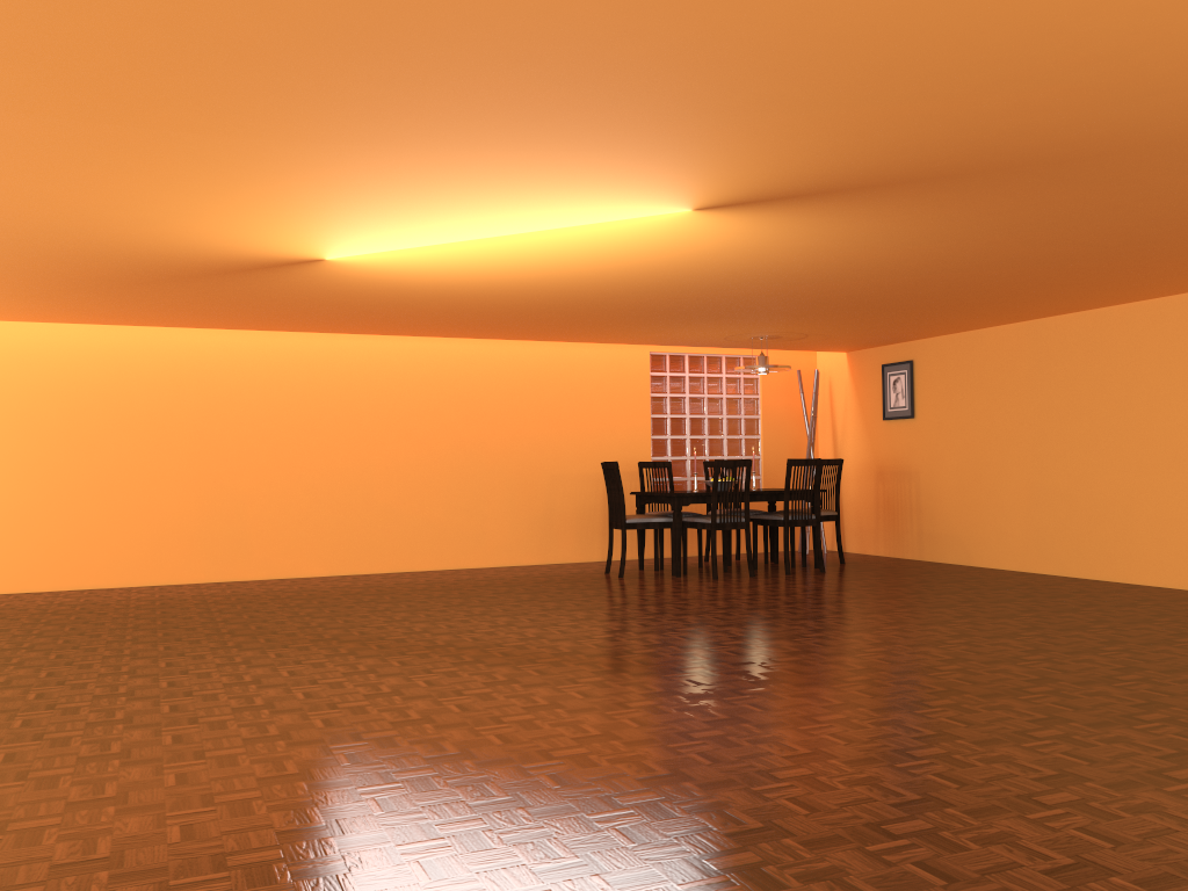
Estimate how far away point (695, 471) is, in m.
7.35
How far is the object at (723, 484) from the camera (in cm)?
754.7
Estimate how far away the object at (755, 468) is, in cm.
766.3
